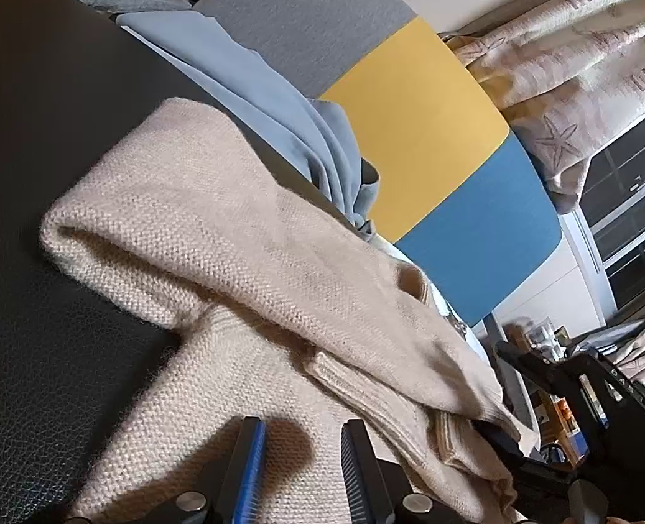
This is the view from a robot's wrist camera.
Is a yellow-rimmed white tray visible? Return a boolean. false
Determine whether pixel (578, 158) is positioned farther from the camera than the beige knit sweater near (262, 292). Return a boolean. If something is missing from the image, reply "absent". true
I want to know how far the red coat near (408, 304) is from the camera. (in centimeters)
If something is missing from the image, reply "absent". absent
